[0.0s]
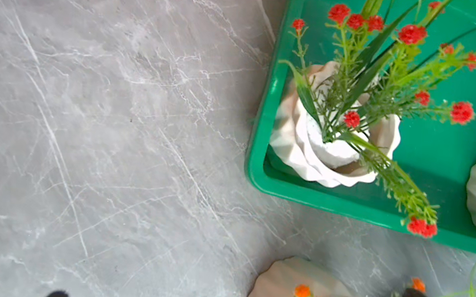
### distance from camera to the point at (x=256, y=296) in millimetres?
293mm.

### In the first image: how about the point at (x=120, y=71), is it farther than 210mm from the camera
Yes.

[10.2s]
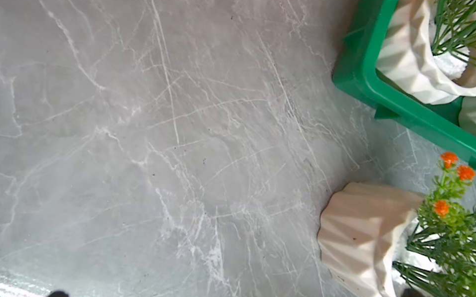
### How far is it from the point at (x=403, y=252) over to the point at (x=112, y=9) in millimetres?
265mm.

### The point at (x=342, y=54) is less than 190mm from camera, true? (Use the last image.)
No.

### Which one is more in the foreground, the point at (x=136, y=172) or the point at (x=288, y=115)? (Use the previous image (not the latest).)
The point at (x=288, y=115).

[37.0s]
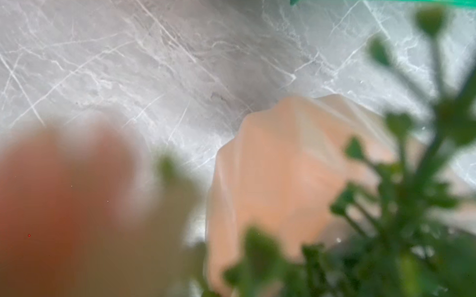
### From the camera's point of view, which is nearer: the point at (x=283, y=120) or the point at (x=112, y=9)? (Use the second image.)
The point at (x=112, y=9).

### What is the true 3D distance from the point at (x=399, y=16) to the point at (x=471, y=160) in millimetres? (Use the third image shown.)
111mm.

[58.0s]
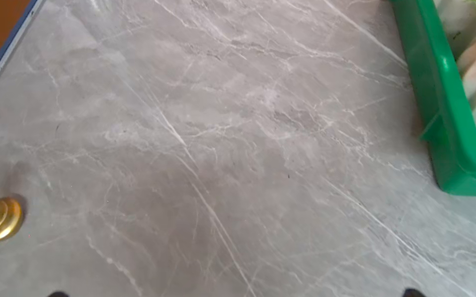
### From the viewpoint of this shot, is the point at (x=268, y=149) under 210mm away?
No.

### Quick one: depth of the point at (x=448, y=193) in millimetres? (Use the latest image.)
235mm.

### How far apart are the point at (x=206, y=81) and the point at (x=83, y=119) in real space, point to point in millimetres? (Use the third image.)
85mm.

